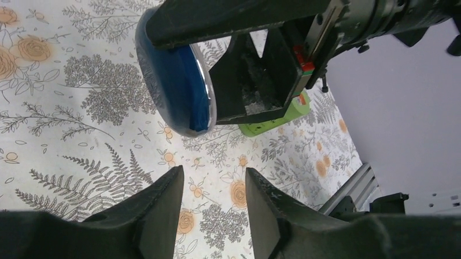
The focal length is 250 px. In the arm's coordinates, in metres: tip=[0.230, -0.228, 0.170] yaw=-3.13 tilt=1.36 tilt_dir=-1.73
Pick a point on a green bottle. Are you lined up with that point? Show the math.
Green bottle: at (298, 110)
Going straight down, the gripper lands at: (121, 208)
Error right in the picture ≈ 0.191 m
Error up in the picture ≈ 0.142 m
Picture right, in the arm's axes = (cos(yaw), sin(yaw)) = (cos(-3.13), sin(-3.13)) = (-1.000, -0.012)
Picture up, in the arm's axes = (-sin(yaw), cos(yaw)) = (0.012, -1.000)
Move = error right × picture right + error up × picture up = 0.191 × (-1.000, -0.012) + 0.142 × (0.012, -1.000) = (-0.189, -0.144) m
New position = tip + move = (0.230, -0.228) + (-0.189, -0.144) = (0.041, -0.372) m
Distance to move = √((-0.189)² + (-0.144)²) = 0.238 m
Lined up (within 0.02 m)? 0.238 ≥ 0.02, so no
